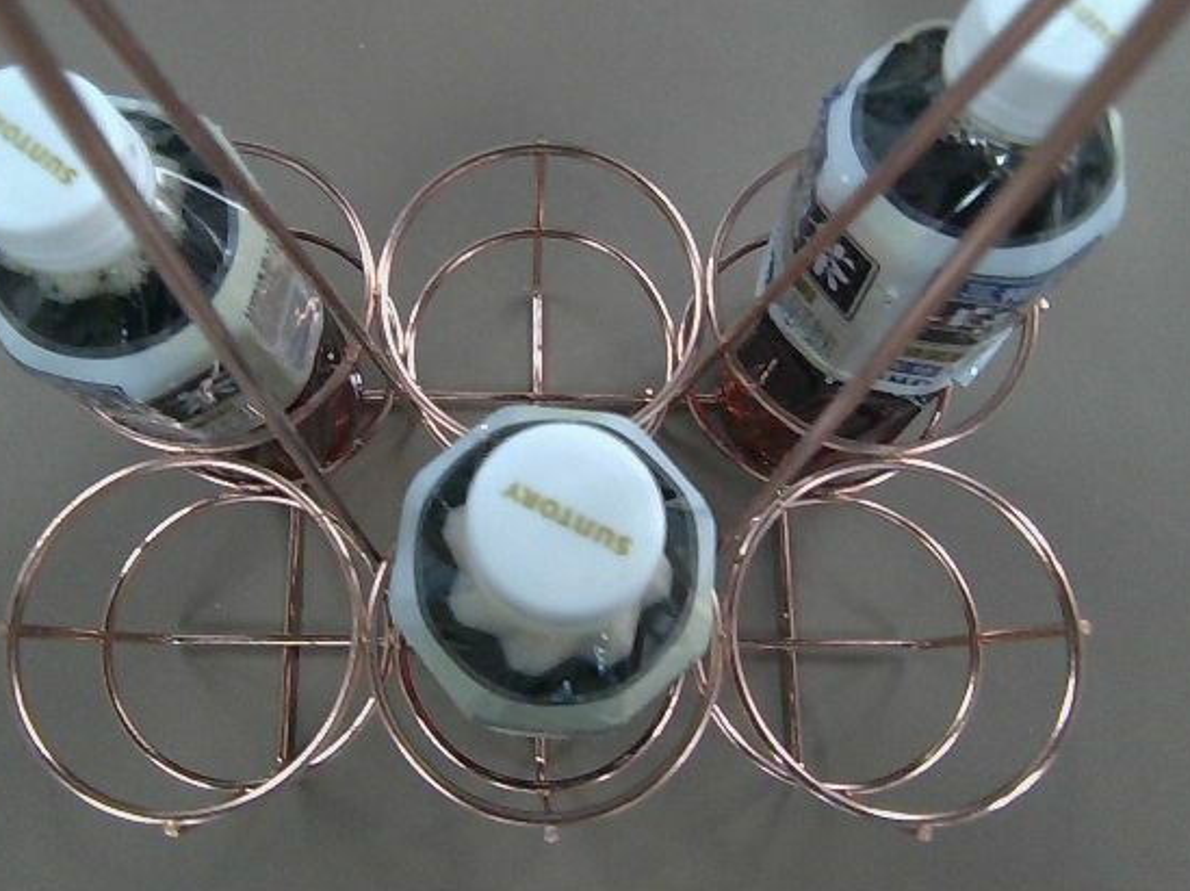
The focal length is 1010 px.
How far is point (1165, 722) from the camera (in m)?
0.347
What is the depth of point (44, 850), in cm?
33.5
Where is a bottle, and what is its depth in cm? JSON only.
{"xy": [553, 573], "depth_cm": 15.6}
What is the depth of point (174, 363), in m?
0.220
